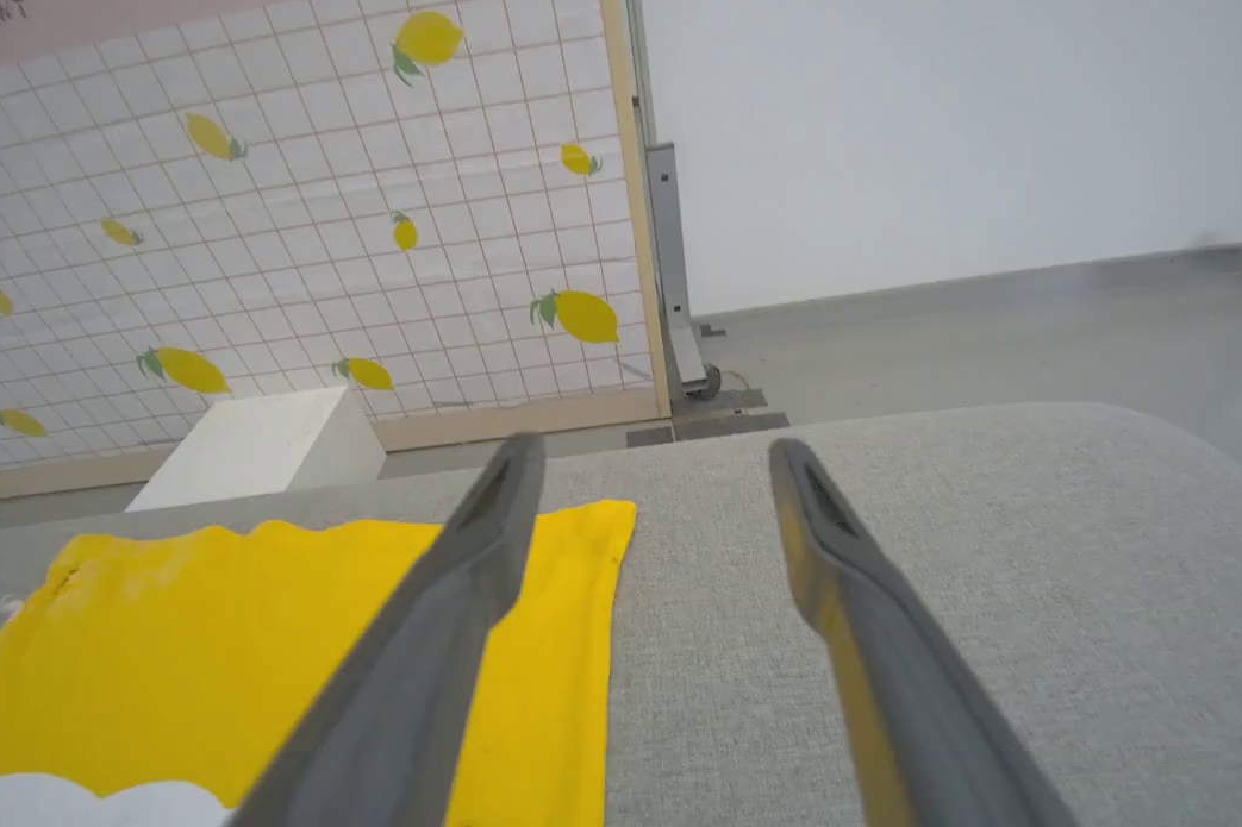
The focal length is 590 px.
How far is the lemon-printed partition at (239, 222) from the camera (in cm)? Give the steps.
Physical size ≈ 49.5 cm
Edges: (211, 18), (263, 392)
Size in the image = √((263 − 211)² + (392 − 18)²) = 378 px
Depth = focal length × physical size ÷ size in the image = 590 × 49.5 ÷ 378 = 77.3 cm
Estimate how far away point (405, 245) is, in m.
0.760
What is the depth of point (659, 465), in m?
0.351
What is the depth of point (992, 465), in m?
0.317
